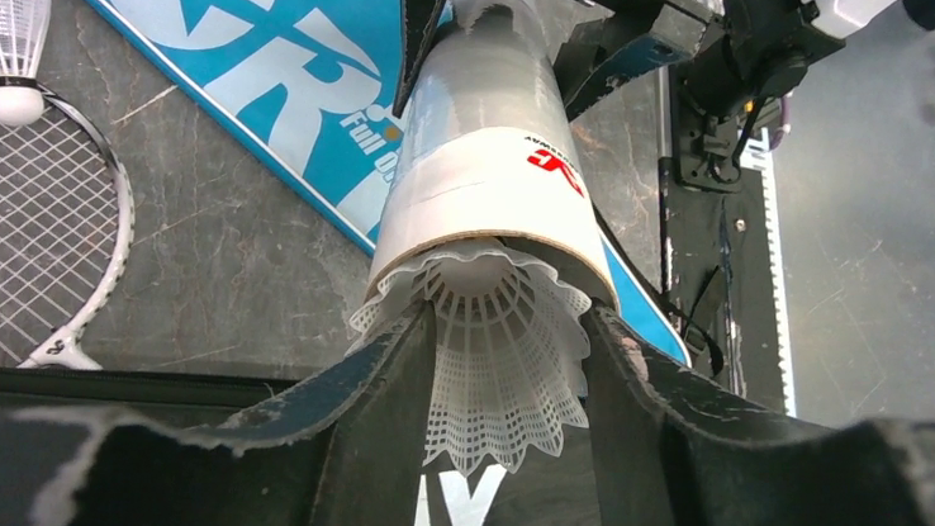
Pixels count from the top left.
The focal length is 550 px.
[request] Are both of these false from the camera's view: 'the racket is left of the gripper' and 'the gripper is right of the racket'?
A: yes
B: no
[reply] B
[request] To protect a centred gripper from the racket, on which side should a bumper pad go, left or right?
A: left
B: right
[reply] A
